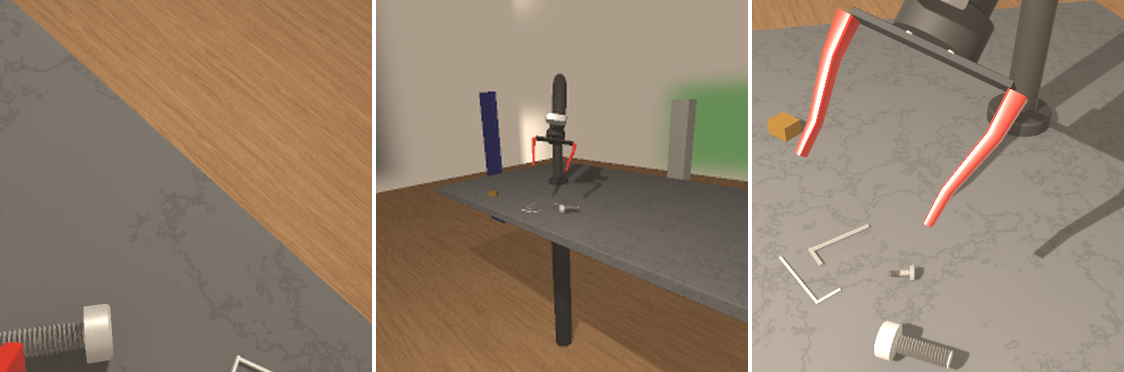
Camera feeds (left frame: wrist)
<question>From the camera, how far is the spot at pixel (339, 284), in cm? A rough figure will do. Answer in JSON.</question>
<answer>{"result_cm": 126}</answer>
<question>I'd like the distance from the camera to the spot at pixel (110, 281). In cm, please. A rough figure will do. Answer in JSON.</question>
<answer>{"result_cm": 29}</answer>
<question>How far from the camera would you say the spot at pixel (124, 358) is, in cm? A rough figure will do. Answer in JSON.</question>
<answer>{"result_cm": 27}</answer>
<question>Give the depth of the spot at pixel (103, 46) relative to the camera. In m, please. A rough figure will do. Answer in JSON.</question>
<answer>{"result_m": 1.49}</answer>
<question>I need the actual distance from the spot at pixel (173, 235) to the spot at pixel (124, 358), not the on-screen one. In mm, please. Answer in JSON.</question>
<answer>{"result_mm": 82}</answer>
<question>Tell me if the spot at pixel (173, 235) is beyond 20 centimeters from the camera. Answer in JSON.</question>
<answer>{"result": true}</answer>
